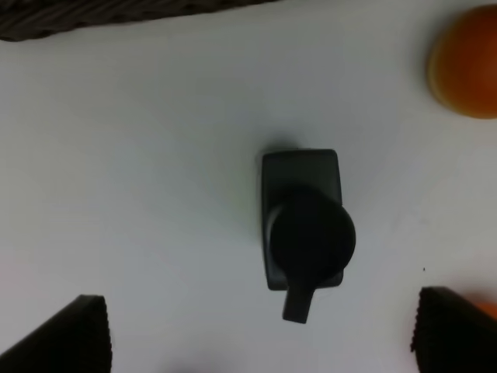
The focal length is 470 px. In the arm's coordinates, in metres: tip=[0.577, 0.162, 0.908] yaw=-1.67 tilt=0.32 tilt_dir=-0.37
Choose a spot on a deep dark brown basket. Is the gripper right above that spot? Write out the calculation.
Deep dark brown basket: pixel (26, 19)
Where the gripper would land: (232, 210)
Error right in the picture ≈ -0.110 m
Error up in the picture ≈ 0.108 m
Picture right, in the arm's axes = (cos(yaw), sin(yaw)) = (cos(-1.67), sin(-1.67)) = (-0.099, -0.995)
Picture up, in the arm's axes = (-sin(yaw), cos(yaw)) = (0.995, -0.099)
Move = error right * picture right + error up * picture up = -0.110 * (-0.099, -0.995) + 0.108 * (0.995, -0.099) = (0.118, 0.099) m
Target = tip + move = (0.577, 0.162) + (0.118, 0.099) = (0.695, 0.261) m
Distance to move = sqrt(0.118^2 + 0.099^2) = 0.154 m
Lined up (within 0.02 m)? 0.154 >= 0.02, so no
